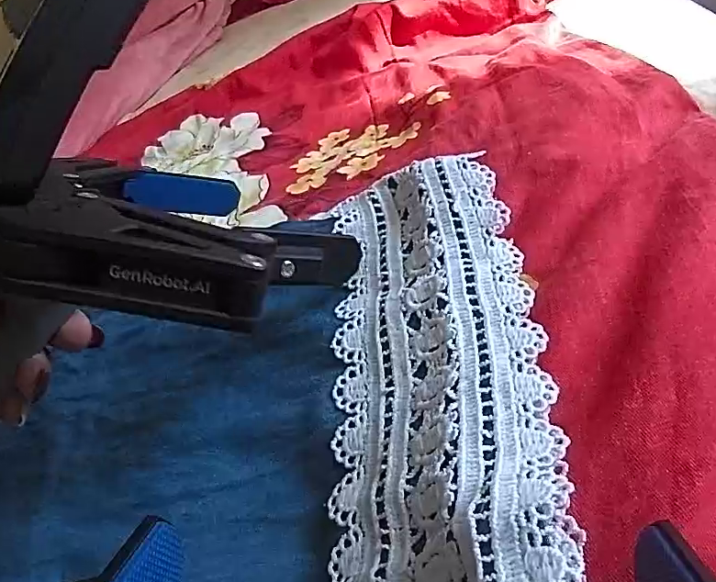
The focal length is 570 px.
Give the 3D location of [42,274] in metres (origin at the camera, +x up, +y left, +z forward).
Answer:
(0.007, 0.083, 0.132)

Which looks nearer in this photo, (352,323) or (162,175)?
(352,323)

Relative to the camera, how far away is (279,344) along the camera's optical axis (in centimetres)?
20.7

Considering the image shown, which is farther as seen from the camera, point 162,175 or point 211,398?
point 162,175

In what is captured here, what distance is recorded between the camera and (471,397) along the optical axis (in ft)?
0.474

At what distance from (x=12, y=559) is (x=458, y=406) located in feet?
0.634

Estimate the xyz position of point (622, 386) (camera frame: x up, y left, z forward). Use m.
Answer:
(-0.025, -0.073, 0.142)

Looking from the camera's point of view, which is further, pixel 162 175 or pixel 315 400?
pixel 162 175

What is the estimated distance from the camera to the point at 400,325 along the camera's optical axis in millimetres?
182

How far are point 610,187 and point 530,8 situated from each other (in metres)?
0.338

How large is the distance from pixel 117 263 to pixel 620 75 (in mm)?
319

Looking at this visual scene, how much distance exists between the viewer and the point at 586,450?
0.437 feet

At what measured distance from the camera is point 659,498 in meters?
0.115

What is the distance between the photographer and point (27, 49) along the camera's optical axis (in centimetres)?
12.4

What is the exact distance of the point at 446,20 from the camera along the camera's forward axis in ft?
1.589

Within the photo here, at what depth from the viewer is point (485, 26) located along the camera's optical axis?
48.3cm

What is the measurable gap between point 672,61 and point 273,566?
1.304 ft
